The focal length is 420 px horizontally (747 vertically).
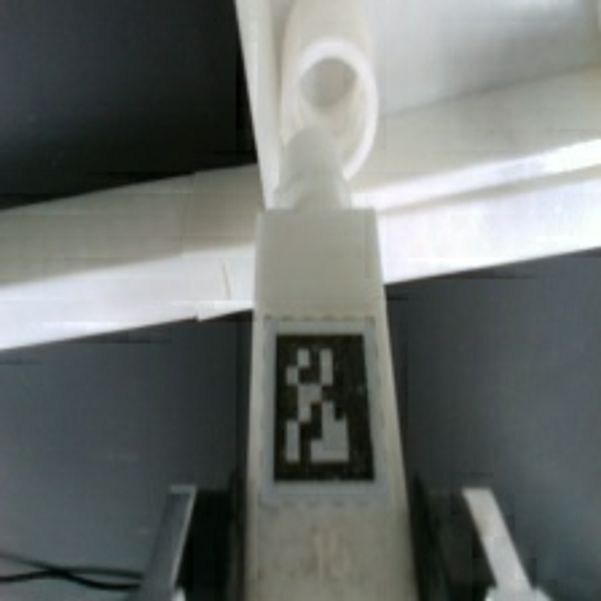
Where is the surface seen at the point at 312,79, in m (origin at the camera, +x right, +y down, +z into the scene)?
(0.003, -0.047, 0.163)

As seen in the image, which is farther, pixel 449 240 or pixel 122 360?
pixel 122 360

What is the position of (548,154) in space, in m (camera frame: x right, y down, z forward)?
(0.087, -0.028, 0.152)

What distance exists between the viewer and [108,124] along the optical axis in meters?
0.176

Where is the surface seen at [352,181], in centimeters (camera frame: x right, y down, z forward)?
(1.8, -2.4, 16.0)

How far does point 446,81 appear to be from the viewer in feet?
0.556

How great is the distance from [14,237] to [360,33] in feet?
0.504

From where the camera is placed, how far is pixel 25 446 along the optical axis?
271 millimetres

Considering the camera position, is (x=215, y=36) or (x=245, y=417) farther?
(x=245, y=417)

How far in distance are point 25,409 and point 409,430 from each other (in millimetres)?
234

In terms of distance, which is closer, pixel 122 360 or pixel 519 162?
pixel 519 162

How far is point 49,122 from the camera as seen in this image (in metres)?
0.175

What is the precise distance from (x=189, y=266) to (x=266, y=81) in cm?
5.4

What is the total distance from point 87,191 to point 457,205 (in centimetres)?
15.7

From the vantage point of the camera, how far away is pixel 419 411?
26.0 cm

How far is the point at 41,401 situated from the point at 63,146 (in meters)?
0.114

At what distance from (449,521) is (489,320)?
0.172 metres

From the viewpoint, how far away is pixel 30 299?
173mm

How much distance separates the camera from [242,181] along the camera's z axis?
0.181 meters

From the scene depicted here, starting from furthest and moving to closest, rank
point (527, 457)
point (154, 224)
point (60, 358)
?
1. point (527, 457)
2. point (60, 358)
3. point (154, 224)

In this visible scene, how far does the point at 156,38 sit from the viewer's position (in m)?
0.162

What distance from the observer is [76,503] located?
0.980 ft

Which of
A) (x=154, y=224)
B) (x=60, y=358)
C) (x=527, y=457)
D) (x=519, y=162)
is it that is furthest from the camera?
(x=527, y=457)
